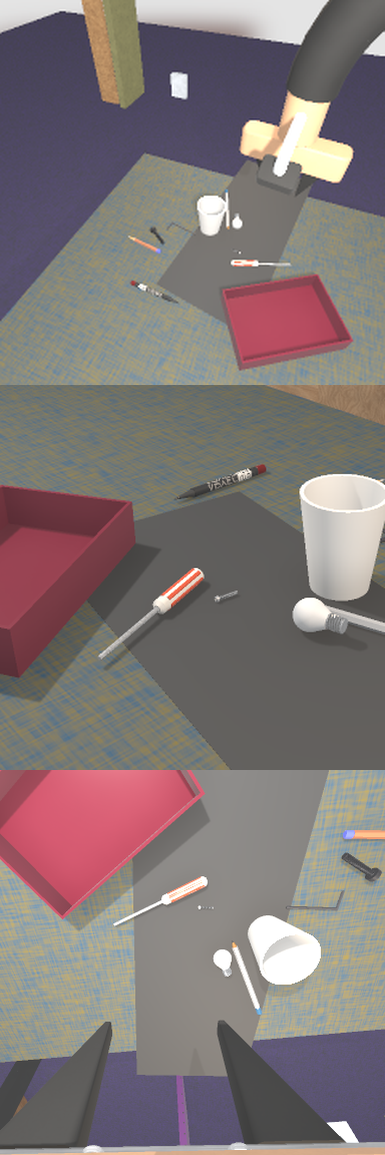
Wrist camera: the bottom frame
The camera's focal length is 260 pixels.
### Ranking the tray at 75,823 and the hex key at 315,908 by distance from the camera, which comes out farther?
The hex key

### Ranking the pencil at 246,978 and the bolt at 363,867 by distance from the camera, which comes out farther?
The pencil

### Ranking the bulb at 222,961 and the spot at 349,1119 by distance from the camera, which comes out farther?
The spot at 349,1119

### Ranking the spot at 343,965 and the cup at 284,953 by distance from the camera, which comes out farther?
The spot at 343,965

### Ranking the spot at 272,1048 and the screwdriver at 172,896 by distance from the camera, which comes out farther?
The spot at 272,1048

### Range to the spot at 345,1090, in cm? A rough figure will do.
Around 212cm

